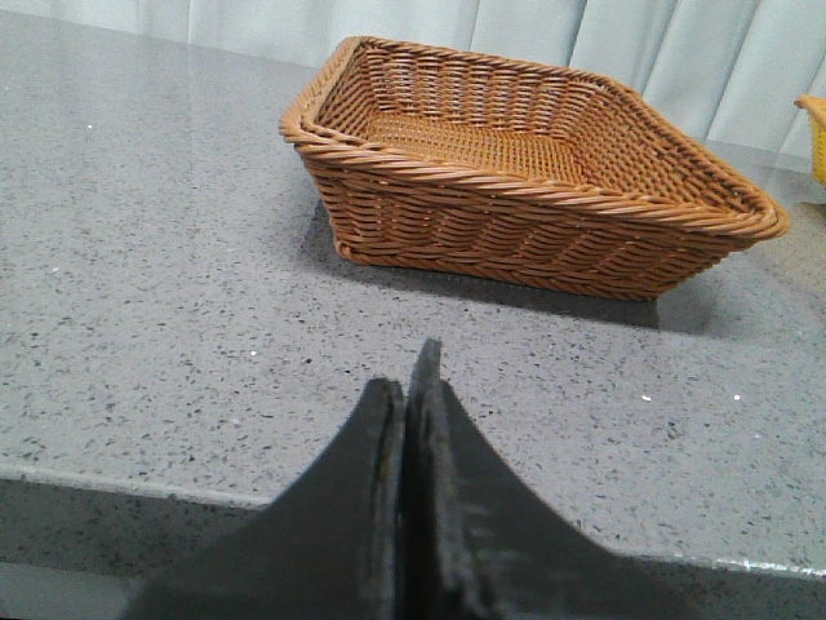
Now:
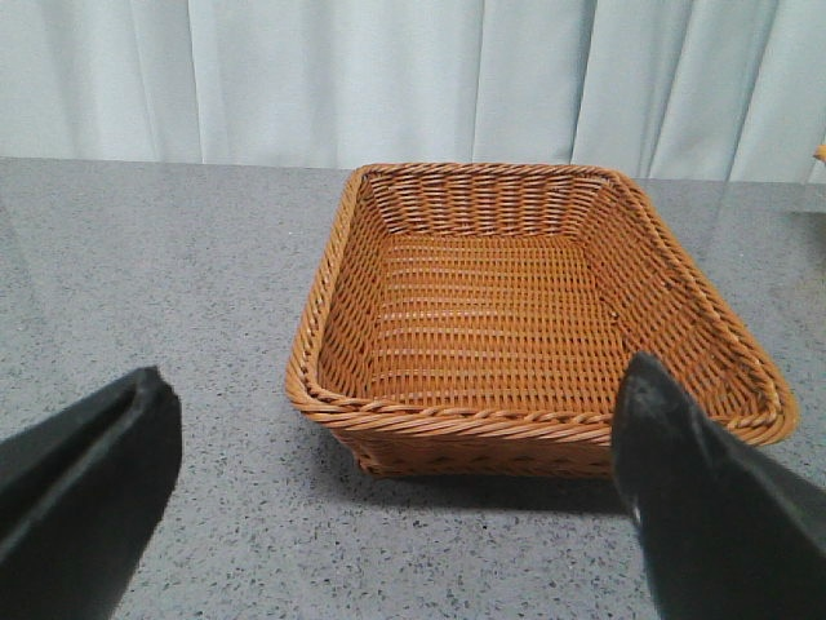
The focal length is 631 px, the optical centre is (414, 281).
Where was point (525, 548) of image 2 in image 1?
[506, 328]
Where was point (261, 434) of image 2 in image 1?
[237, 219]
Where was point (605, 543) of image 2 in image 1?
[586, 336]
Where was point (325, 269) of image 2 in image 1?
[322, 77]
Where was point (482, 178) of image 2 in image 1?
[478, 68]
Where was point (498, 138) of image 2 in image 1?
hidden
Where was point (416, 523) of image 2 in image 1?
[396, 298]
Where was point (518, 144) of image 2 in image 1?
hidden
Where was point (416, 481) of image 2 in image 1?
[397, 272]
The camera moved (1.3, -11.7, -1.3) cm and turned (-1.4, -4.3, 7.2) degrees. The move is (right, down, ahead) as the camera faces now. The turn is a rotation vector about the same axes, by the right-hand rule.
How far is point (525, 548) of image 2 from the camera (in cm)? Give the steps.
Match in image 1: (506, 328)
Lens distortion: small
With the camera's turn undone = (506, 328) rotated by (1.4, 4.3, -7.2) degrees = (559, 298)
Shift in y = 298 - 548 = -250 px
Pixels from centre = 298 - 281 = 17 px
Depth = (focal length * move down - pixels from centre * move ahead) / shift = (631 * (-11.7) - 17 * (-1.3)) / (-250) = (-7382.7 - (-22.1)) / (-250) = -7360.6 / (-250) = 29.4 cm
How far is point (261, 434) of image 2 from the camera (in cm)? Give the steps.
Match in image 1: (237, 219)
Lens distortion: small
With the camera's turn undone = (237, 219) rotated by (1.4, 4.3, -7.2) degrees = (279, 224)
Shift in y = 224 - 434 = -210 px
Pixels from centre = 224 - 281 = -57 px
Depth = (focal length * move down - pixels from centre * move ahead) / shift = (631 * (-11.7) - (-57) * (-1.3)) / (-210) = (-7382.7 - 74.1) / (-210) = -7456.8 / (-210) = 35.5 cm
